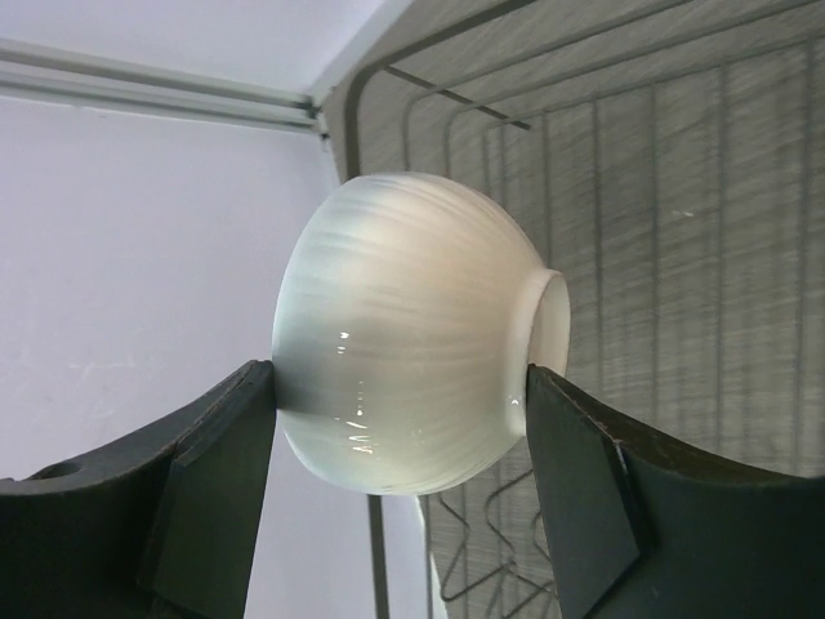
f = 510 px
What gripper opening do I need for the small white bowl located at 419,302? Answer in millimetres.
93 mm.

